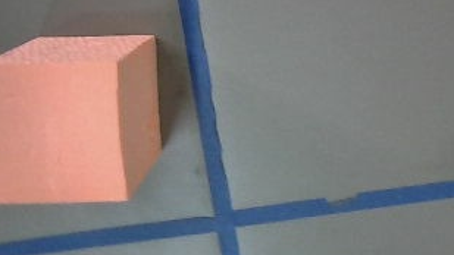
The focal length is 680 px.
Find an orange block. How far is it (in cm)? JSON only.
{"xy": [72, 117], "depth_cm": 28.5}
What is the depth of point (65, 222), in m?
0.358
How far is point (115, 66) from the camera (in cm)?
28.2
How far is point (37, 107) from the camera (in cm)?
28.4
